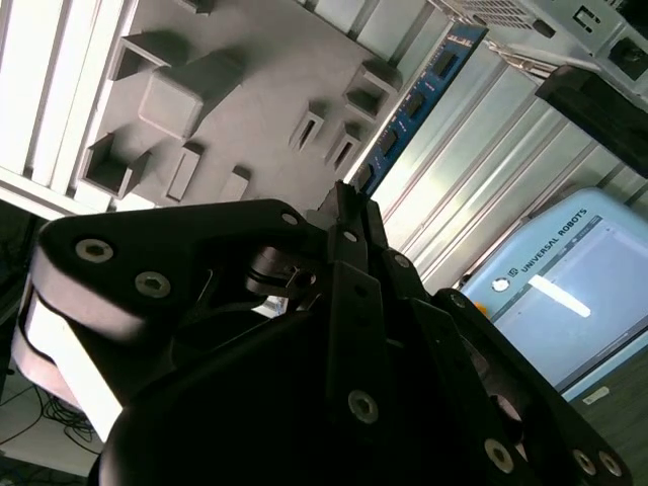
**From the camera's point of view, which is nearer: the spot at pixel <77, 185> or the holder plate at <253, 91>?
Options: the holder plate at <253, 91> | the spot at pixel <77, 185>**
the holder plate at <253, 91>

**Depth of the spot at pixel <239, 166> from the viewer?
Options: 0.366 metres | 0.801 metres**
0.366 metres

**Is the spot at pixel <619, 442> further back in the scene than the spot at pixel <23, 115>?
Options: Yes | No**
Yes

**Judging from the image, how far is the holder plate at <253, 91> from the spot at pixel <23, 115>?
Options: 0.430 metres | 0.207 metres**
0.207 metres

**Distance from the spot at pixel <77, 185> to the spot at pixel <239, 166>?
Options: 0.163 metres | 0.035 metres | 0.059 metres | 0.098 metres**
0.163 metres

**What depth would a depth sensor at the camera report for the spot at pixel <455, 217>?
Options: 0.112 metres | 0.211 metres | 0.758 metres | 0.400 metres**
0.400 metres

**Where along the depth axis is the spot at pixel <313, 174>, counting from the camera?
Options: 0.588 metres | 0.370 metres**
0.370 metres

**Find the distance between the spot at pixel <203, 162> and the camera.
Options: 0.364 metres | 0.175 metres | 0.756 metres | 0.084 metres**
0.364 metres

